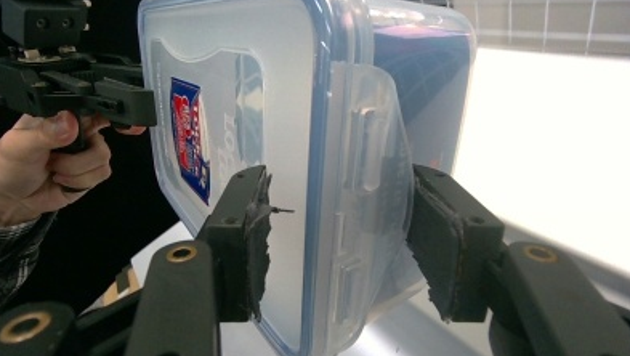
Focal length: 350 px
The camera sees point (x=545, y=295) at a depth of 2.3 inches.
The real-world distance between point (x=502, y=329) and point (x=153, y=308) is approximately 2.5 inches.
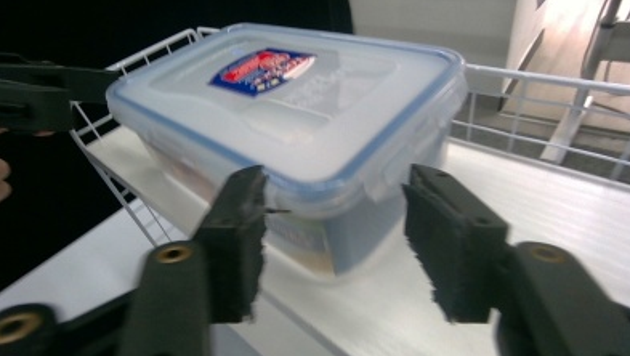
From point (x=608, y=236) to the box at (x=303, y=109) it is 6.2 inches.
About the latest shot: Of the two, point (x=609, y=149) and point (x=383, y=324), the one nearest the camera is point (x=383, y=324).
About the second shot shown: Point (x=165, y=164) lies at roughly 9.4 inches from the camera.
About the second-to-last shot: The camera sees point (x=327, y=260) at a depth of 3.5 inches.
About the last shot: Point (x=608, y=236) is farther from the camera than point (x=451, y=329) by 1.1 inches.
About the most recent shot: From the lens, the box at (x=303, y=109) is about 6.4 inches away.
